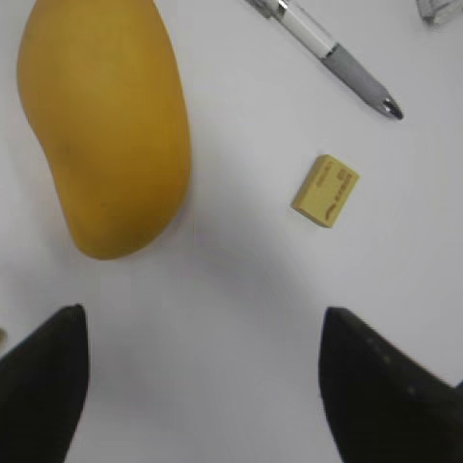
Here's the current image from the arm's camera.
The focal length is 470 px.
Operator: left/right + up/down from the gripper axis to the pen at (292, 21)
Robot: Right: 4.6 centimeters; up: 8.0 centimeters
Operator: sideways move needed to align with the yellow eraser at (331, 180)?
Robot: Right: 6.6 centimeters
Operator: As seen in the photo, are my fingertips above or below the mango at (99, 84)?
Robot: Below
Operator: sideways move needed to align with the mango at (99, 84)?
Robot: Left: 3.7 centimeters
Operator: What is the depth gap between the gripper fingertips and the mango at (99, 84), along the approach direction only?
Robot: ~7.6 centimeters
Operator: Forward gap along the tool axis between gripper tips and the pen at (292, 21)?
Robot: ~15.7 centimeters
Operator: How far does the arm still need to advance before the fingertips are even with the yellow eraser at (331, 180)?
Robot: ~13.0 centimeters
